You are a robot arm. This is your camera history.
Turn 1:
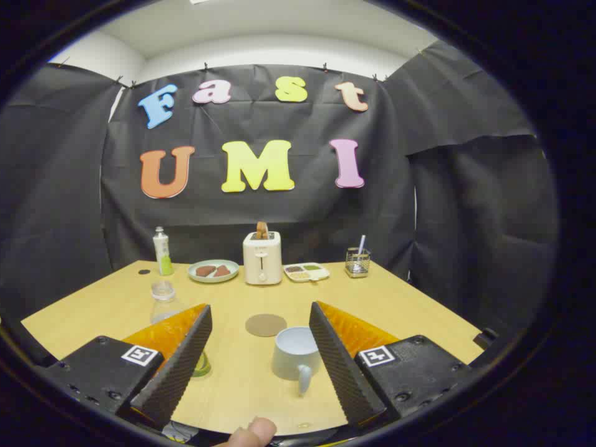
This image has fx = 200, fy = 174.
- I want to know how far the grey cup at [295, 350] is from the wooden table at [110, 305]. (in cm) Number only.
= 51.7
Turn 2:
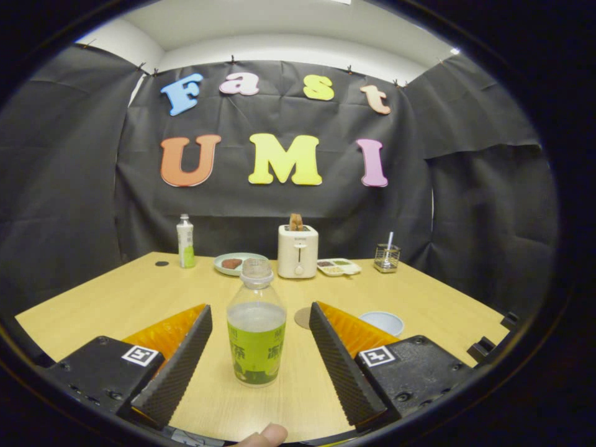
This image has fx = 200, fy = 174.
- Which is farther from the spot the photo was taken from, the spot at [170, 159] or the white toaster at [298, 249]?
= spot at [170, 159]
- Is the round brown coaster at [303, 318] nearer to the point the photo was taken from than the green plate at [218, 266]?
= yep
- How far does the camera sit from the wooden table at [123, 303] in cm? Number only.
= 27.8
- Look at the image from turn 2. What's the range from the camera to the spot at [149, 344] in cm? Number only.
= 6.4
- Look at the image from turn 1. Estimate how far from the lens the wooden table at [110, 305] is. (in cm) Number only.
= 31.0
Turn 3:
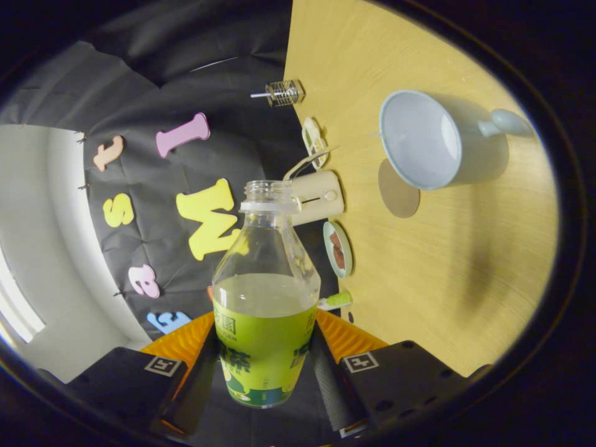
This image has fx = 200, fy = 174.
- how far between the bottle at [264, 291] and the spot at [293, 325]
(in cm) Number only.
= 2.6
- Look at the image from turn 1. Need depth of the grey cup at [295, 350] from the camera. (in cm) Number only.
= 21.3
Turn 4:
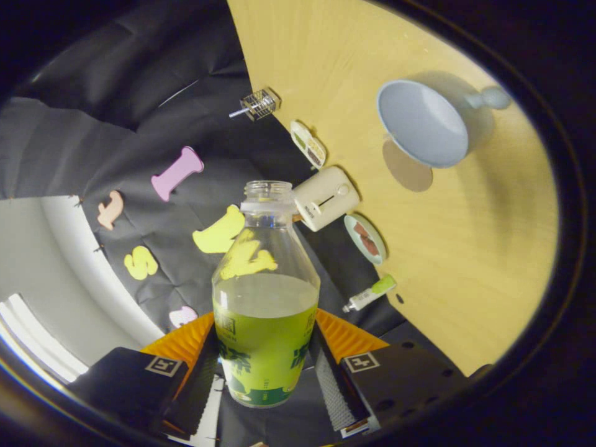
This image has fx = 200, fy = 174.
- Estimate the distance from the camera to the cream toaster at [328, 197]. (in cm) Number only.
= 47.1
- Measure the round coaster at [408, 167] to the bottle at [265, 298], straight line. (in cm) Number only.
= 32.8
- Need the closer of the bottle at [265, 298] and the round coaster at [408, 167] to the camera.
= bottle
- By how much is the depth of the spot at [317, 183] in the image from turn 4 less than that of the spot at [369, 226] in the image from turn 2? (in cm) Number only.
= 52.2
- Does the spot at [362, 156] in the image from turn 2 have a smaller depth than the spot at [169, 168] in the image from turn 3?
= nope
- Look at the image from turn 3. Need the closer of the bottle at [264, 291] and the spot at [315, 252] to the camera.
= bottle at [264, 291]
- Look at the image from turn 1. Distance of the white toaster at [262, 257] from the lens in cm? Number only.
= 61.9
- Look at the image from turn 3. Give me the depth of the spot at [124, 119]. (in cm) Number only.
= 65.6
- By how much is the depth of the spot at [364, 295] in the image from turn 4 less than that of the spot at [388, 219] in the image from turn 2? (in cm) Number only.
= 41.3
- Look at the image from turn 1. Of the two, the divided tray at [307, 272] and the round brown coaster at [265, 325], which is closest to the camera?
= round brown coaster
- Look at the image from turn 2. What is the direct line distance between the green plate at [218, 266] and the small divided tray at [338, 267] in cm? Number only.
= 41.3
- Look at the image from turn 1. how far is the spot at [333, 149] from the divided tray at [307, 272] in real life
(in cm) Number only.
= 71.7
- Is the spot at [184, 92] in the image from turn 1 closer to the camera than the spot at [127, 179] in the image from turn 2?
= nope
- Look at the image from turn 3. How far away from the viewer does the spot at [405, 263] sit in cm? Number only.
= 33.0
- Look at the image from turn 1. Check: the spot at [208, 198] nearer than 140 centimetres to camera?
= yep
